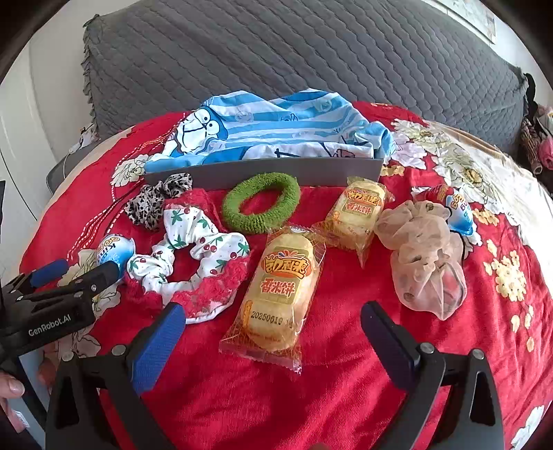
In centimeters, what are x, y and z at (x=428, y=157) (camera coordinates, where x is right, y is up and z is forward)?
(24.9, 13.7, 25.9)

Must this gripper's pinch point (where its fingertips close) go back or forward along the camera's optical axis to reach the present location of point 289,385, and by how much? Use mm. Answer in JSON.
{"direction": "back", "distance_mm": 21}

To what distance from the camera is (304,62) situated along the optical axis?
45.5cm

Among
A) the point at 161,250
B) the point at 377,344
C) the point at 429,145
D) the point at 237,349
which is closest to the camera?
the point at 377,344

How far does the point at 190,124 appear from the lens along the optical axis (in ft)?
0.974

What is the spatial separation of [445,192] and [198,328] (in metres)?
0.251

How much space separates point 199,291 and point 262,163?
147 mm

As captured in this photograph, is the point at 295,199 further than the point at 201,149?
No

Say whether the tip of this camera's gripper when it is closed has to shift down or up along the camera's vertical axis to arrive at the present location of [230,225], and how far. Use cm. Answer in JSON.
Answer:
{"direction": "up", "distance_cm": 5.1}

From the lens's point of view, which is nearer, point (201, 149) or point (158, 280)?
point (158, 280)

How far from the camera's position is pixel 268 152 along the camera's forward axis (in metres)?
0.213

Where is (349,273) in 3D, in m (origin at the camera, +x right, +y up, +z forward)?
(0.056, -0.024, 0.151)

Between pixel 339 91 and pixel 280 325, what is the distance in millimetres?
674

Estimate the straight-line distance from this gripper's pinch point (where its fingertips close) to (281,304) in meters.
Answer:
0.008

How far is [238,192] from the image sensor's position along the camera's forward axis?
213 millimetres

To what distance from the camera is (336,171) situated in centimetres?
21.5

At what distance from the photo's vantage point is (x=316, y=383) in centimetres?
10.5

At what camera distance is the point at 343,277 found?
0.150 metres

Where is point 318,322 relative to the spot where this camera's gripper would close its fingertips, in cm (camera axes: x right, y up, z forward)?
(2.8, -1.7, 0.4)

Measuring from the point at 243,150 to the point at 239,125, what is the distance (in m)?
0.190

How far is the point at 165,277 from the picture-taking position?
0.506 feet

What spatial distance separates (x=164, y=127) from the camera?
1.339ft

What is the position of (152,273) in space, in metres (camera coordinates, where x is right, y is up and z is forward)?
(-0.096, -0.025, 0.146)

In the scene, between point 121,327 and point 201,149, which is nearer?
point 121,327

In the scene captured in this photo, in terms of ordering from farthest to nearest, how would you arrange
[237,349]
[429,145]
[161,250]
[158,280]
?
[429,145] → [161,250] → [158,280] → [237,349]

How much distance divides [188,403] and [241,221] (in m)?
0.149
